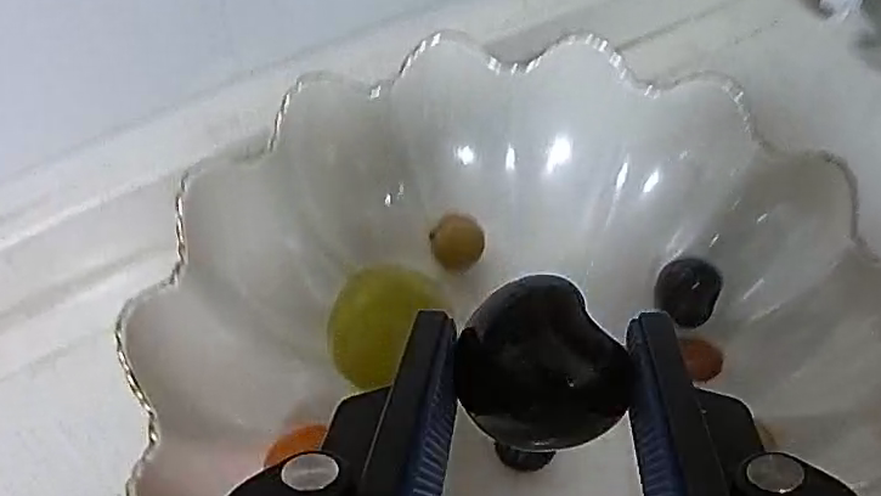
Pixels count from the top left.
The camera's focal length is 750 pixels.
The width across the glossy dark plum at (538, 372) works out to 2.5 centimetres.
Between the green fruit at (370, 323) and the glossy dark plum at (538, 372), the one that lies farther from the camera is the green fruit.
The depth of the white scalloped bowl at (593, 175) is 32.9 centimetres.
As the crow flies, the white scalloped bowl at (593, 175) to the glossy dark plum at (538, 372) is 22.1 centimetres.
